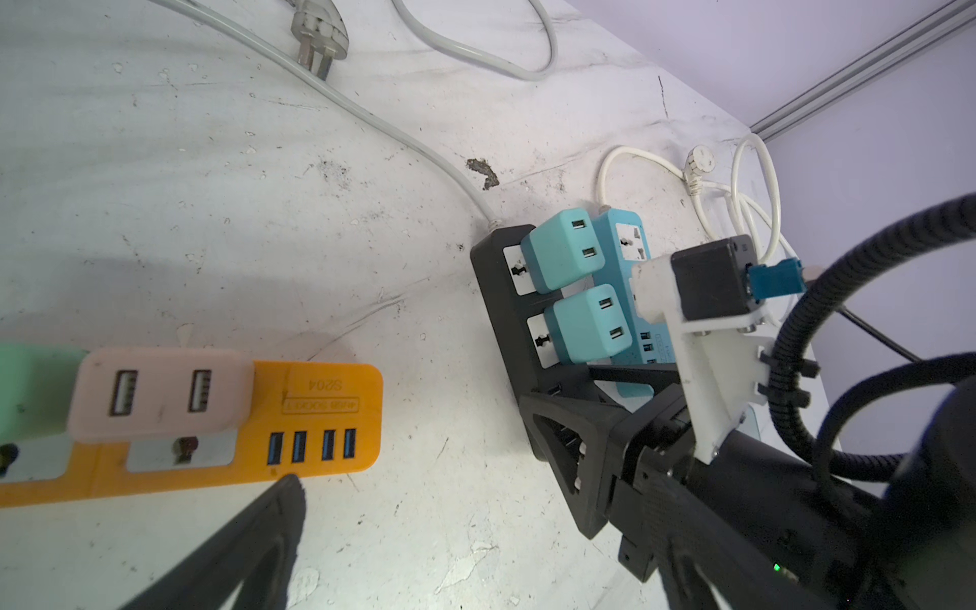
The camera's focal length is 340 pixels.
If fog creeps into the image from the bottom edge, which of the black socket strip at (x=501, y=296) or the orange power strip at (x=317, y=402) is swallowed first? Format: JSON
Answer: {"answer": "the orange power strip"}
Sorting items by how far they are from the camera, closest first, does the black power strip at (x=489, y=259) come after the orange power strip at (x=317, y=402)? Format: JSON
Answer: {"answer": "yes"}
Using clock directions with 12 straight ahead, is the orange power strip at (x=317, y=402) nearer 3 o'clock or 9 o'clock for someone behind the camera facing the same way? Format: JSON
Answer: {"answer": "9 o'clock"}
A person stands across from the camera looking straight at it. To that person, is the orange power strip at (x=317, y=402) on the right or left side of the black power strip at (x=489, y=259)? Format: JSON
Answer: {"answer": "right"}
